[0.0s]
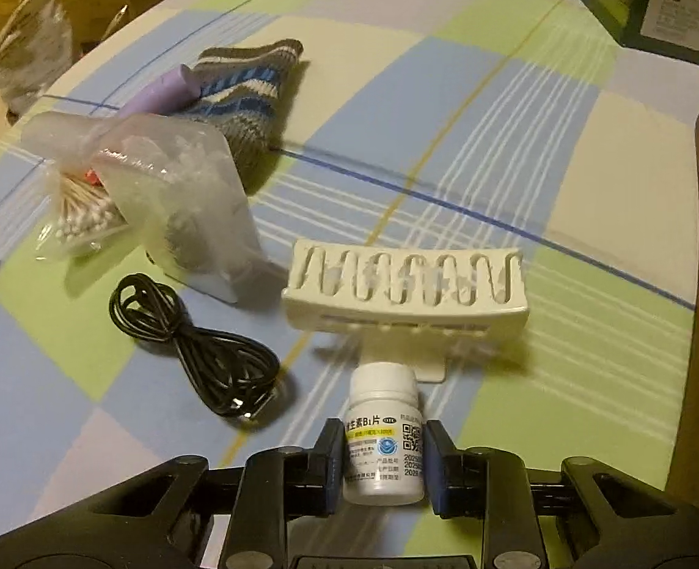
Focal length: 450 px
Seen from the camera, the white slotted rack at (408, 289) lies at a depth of 6 in.
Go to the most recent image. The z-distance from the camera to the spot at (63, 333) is 8 in.
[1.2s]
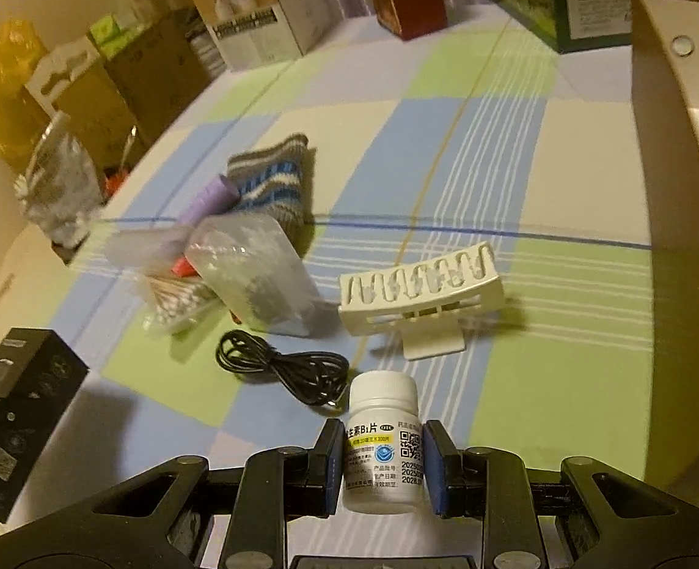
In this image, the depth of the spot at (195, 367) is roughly 12 in.
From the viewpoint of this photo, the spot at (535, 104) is 14 in away.
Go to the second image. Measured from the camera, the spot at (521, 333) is 9 in away.
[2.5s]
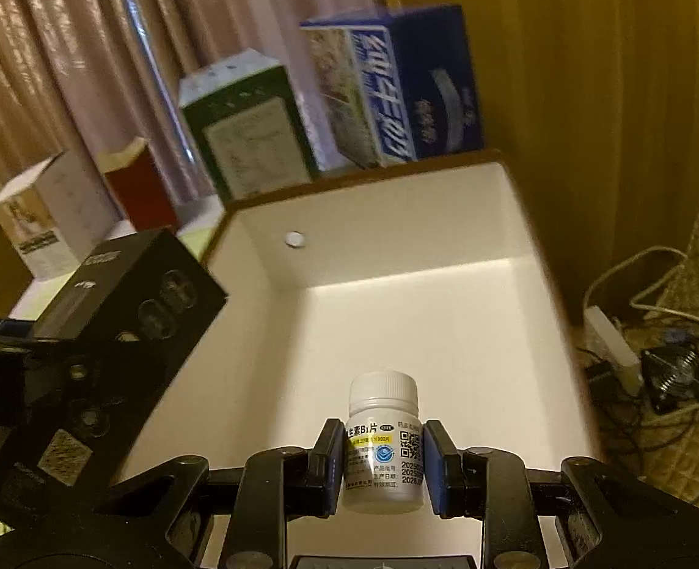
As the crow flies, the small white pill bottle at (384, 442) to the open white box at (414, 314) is 11 in.
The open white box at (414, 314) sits 16 in from the camera.
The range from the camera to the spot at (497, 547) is 2 in.
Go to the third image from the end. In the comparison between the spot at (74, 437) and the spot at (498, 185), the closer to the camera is the spot at (74, 437).
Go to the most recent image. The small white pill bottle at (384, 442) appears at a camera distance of 5 in.
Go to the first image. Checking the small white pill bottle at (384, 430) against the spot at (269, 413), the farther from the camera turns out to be the spot at (269, 413).
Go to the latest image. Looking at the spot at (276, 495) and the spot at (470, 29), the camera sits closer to the spot at (276, 495).
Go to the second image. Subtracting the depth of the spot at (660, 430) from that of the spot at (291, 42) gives 17 in.
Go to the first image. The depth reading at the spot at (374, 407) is 5 in.
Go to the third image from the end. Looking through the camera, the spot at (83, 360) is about 8 in away.
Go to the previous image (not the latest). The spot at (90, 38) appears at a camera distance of 48 in.
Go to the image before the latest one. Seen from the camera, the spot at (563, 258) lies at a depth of 10 in.
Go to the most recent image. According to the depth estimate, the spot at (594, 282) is 30 in from the camera.
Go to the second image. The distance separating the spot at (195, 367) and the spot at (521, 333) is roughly 8 in.
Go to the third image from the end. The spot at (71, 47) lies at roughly 34 in from the camera.
